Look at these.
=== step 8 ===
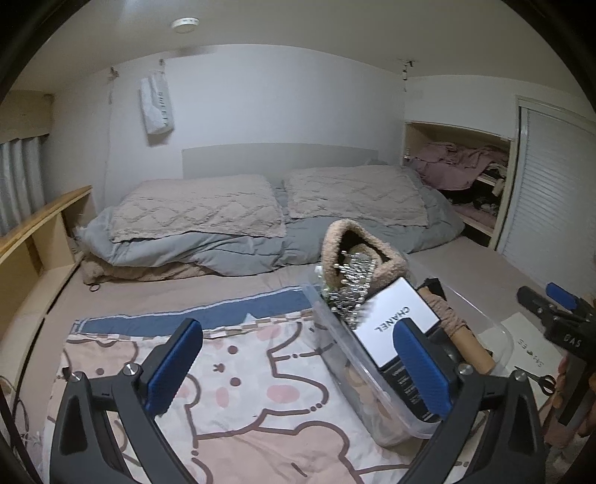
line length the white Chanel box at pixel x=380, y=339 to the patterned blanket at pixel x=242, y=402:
29.3 centimetres
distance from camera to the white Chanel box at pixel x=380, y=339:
27.0 centimetres
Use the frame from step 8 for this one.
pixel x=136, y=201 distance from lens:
70.4 centimetres
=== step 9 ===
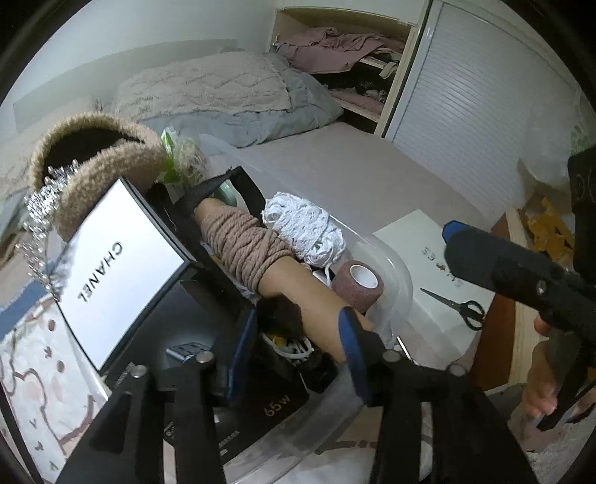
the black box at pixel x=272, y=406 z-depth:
11.2 centimetres
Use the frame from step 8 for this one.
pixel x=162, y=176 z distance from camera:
96.5 centimetres
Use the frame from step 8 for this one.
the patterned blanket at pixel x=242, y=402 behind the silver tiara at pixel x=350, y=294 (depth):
8.0 centimetres
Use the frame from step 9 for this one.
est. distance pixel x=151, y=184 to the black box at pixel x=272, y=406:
20.9 centimetres
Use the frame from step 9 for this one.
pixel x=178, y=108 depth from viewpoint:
54.6 centimetres
